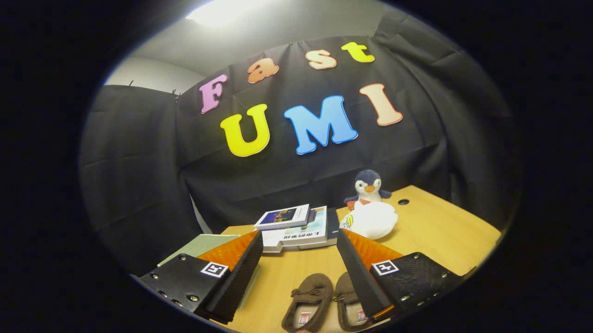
Is it the case that the toy penguin @ (369, 184) lies farther from the camera than the spot at (237, 155)? Answer yes or no. -> no
Give me the range from the camera to the spot at (266, 192). Report lengths in cm. Just the number. -> 90.7
Depth estimate for the spot at (392, 159), please. Report lengths in cm. Just the number. -> 72.8
In this picture, how far from the camera is the spot at (222, 162)? Report lengths in cm. Just the number. -> 93.1
Is the gap between the camera and the spot at (272, 252) smaller than 65cm? Answer yes or no. -> yes
Can you tell how far the spot at (251, 221) is from the camera? Report lengths in cm. Just the number. -> 94.9
Give me the depth of the spot at (302, 91). Report lengths in cm. Just the number. -> 78.3
